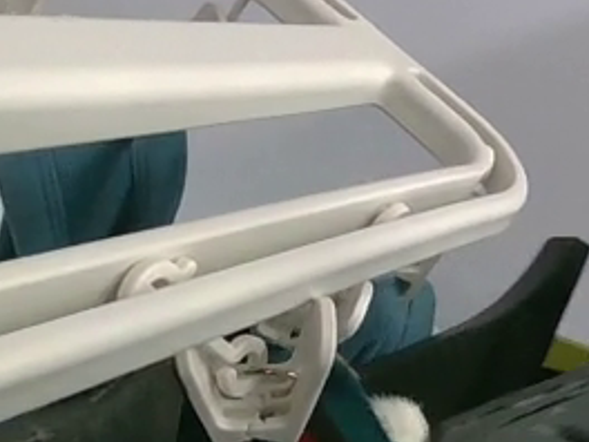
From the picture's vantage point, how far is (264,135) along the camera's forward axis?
817 mm

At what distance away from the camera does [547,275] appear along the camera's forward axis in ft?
0.984

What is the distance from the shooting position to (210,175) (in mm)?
832

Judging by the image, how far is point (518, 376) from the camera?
0.283 m

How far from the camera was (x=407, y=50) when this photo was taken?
78.4cm

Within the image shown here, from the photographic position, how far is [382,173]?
2.858ft

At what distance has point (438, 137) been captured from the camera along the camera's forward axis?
246mm

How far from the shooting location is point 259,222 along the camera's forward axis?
0.181 metres

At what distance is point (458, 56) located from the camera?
2.621 ft
